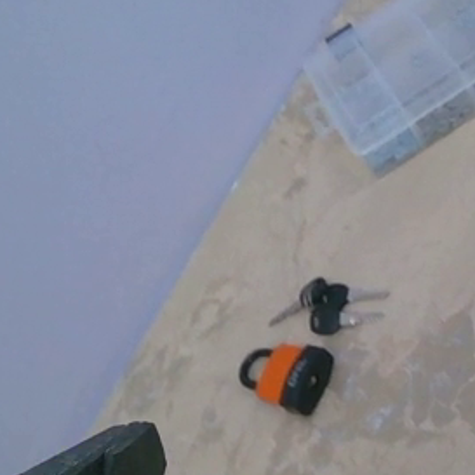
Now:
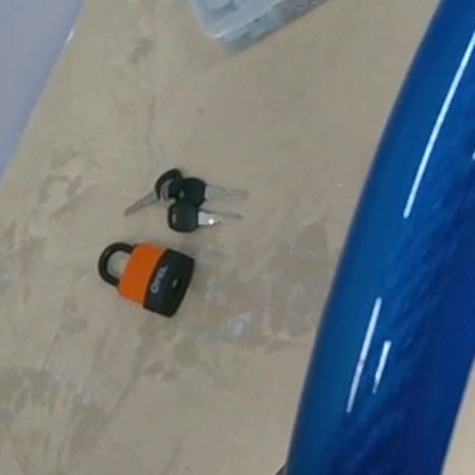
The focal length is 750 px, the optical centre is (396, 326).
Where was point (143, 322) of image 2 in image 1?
[279, 426]
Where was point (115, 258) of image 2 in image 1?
[256, 363]
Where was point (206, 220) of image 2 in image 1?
[347, 320]
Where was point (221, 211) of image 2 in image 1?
[363, 311]
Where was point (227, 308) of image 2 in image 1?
[365, 404]
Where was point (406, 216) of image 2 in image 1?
moved
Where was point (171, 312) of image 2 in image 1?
[308, 411]
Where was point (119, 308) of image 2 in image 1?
[256, 414]
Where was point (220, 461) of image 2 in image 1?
out of view
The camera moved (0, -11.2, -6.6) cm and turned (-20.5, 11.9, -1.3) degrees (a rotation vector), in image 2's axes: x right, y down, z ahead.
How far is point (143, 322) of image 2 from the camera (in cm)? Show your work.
In image 1: (279, 426)
Lens distortion: small
Without the rotation = (279, 426) rotated by (20.5, -11.9, 1.3) degrees = (107, 146)
Parallax in y = 146 - 322 = -176 px
Pixels from centre = 146 - 326 = -180 px
Depth = (focal length * move down - pixels from centre * move ahead) / parallax = (750 * (-11.2) - (-180) * (-6.6)) / (-176) = (-8400 - 1188) / (-176) = -9588 / (-176) = 54.5 cm
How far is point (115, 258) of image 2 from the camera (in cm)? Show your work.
In image 1: (256, 363)
Lens distortion: small
Without the rotation = (256, 363) rotated by (20.5, -11.9, 1.3) degrees = (74, 74)
Parallax in y = 74 - 258 = -184 px
Pixels from centre = 74 - 326 = -252 px
Depth = (focal length * move down - pixels from centre * move ahead) / parallax = (750 * (-11.2) - (-252) * (-6.6)) / (-184) = (-8400 - 1663.2) / (-184) = -10063.2 / (-184) = 54.7 cm
